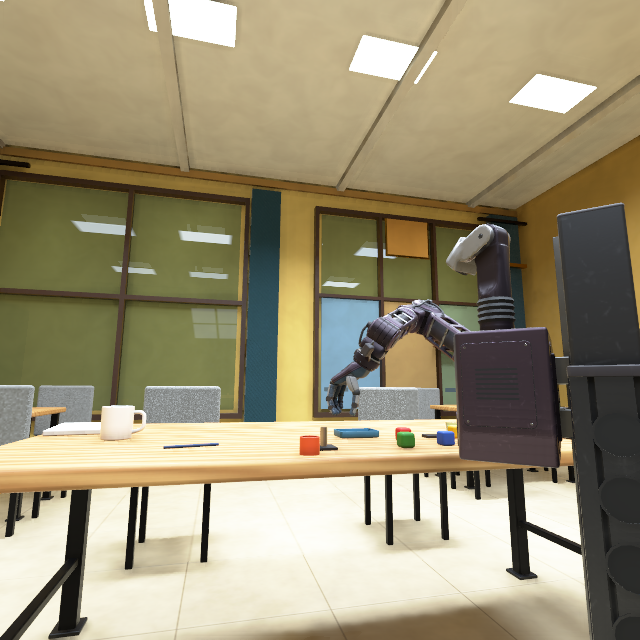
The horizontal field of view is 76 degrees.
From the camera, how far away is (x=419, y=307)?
3.688 ft

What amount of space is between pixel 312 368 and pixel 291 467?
418.5cm

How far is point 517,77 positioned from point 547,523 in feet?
11.86

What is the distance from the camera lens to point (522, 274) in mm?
6007

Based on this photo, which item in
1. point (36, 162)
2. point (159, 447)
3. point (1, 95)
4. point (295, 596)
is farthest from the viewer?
point (36, 162)

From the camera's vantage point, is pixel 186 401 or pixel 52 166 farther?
pixel 52 166

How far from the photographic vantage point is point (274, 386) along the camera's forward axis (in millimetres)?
4753

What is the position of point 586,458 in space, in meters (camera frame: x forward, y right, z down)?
(0.563, 0.368, 0.191)

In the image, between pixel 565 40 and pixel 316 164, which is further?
pixel 316 164

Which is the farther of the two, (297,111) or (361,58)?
(297,111)

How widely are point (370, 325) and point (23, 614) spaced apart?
1.28 meters

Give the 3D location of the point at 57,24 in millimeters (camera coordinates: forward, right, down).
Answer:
(3087, -1990, -2240)

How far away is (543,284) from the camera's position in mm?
5605

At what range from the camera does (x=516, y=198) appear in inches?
230.95

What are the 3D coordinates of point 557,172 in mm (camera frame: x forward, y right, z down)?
(5155, 3007, -1867)

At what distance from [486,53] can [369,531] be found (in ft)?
12.30

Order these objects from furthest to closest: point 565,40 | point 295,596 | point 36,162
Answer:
point 36,162
point 565,40
point 295,596

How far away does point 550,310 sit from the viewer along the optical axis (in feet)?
17.93

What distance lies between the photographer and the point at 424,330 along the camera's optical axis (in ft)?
3.65

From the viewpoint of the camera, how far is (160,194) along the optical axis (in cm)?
490.6

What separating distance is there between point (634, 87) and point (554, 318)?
2737 millimetres

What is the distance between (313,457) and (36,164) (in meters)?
5.37

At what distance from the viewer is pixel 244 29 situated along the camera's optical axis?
312.1 centimetres
